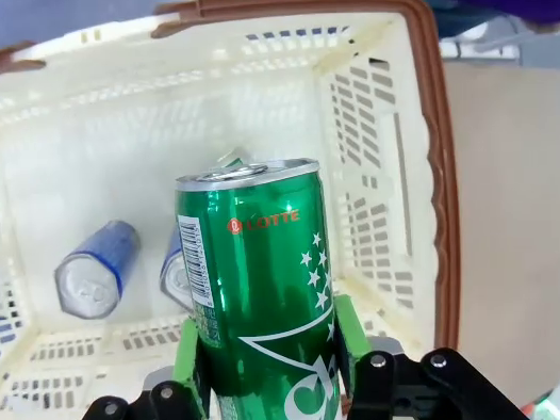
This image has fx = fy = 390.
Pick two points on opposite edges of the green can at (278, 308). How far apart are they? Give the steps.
True span ≈ 4.4 cm
Edges: (195, 318), (332, 302)
Span in the image = √((332 − 195)² + (318 − 302)²) = 138 px
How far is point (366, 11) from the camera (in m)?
0.194
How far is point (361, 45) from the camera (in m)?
0.269
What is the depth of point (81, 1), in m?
1.121
